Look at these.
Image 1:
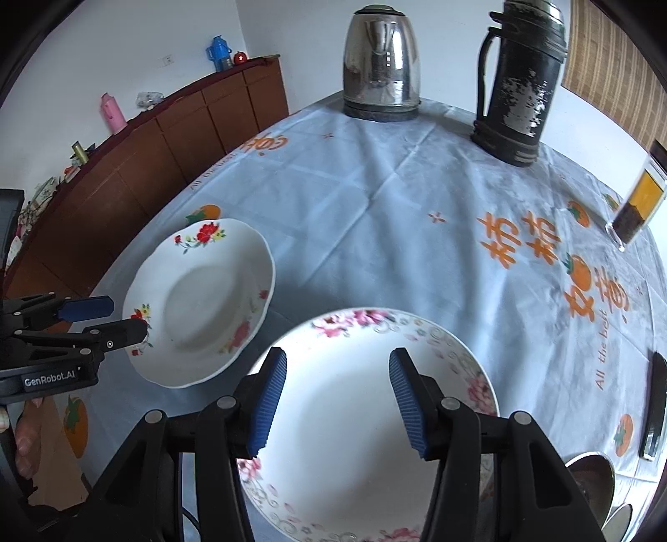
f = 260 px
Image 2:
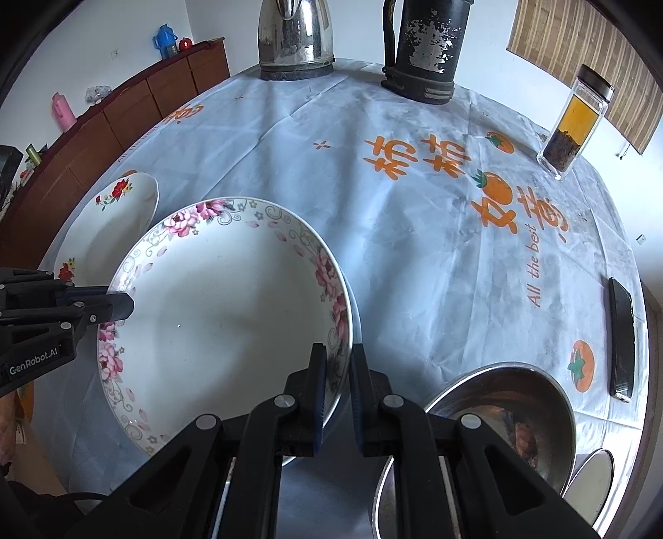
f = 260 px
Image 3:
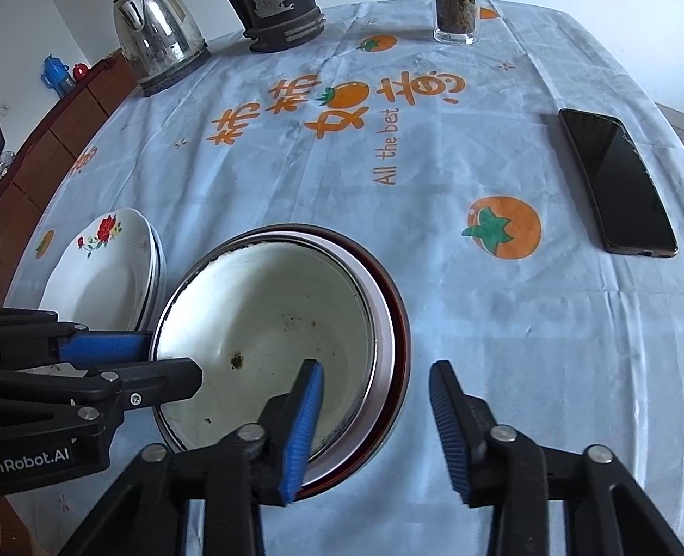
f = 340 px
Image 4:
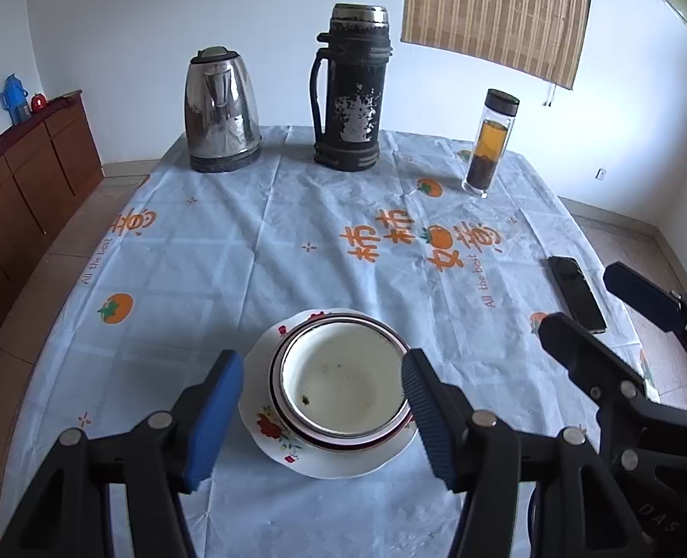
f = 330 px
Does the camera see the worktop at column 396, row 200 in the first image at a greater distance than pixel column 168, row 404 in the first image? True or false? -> True.
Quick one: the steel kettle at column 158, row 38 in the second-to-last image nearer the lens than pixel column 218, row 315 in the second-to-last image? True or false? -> False.
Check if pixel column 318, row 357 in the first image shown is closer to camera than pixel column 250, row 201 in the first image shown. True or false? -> True.
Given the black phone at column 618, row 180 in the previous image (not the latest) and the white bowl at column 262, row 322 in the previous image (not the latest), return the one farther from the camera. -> The black phone.
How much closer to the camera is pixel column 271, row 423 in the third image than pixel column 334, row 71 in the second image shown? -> 31.9 cm.
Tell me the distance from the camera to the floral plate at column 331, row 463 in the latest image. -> 25.4 cm.
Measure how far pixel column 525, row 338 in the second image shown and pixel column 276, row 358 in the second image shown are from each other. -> 19.5 cm.
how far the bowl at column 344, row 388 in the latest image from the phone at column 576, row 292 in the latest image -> 43.4 cm.
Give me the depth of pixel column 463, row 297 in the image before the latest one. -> 18.7 cm.
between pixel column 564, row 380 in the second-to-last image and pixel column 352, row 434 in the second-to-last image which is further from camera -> Pixel column 564, row 380 in the second-to-last image.
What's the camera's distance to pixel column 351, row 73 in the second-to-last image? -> 34.2 cm.
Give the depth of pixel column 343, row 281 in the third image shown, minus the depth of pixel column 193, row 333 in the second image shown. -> -2.1 cm.
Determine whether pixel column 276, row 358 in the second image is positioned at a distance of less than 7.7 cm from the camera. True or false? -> False.
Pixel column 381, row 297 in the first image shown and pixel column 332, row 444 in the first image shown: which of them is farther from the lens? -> Pixel column 381, row 297 in the first image shown.
